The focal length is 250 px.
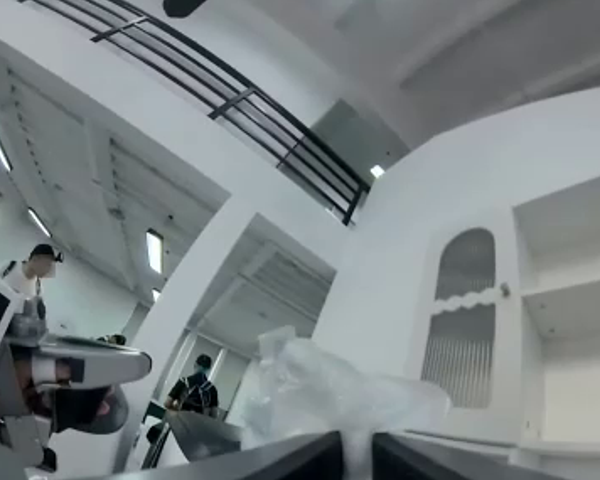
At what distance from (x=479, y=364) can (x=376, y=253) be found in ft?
4.269

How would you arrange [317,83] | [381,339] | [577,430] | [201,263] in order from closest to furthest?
[577,430]
[381,339]
[201,263]
[317,83]

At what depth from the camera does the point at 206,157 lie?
191.1cm

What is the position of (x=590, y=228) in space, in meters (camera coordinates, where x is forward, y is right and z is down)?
(0.468, 0.835, -0.102)

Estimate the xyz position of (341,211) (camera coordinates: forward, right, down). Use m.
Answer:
(2.664, 0.417, -0.303)

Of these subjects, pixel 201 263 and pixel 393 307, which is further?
pixel 201 263

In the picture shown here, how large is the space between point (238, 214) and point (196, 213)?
1.118m

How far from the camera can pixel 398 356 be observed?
900mm

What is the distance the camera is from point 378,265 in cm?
155.1

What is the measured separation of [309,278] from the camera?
279.2 centimetres

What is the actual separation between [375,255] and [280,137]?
170.4cm

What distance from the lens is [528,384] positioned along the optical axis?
0.302m

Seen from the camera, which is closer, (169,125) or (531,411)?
(531,411)

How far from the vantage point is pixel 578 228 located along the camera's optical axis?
1.623 feet

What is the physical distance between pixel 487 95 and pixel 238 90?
13.102ft

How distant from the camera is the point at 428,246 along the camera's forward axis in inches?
31.77

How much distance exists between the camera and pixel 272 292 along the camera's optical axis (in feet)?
10.969

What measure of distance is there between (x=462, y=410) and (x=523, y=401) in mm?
123

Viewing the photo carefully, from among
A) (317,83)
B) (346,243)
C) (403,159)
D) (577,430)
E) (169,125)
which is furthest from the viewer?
(317,83)

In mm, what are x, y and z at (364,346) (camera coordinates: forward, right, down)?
(1130, 305, 512)

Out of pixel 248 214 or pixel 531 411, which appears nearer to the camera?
pixel 531 411

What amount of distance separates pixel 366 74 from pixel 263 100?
205.5 cm

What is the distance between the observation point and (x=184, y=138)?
6.188 ft
